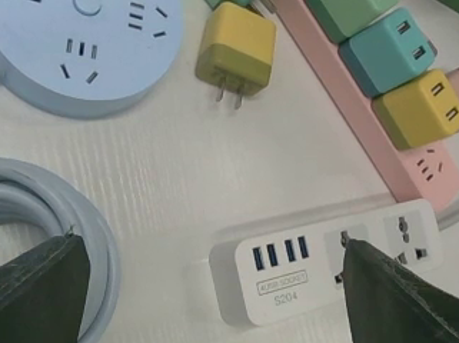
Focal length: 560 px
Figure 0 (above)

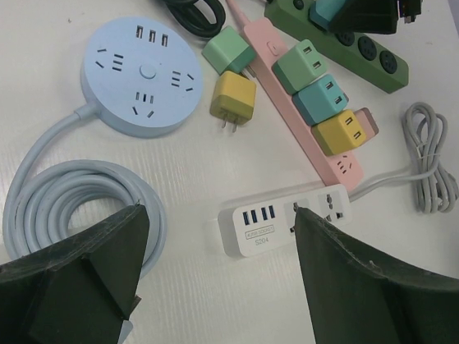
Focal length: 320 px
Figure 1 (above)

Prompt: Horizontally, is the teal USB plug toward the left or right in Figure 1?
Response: right

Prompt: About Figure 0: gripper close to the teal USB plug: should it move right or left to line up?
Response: right

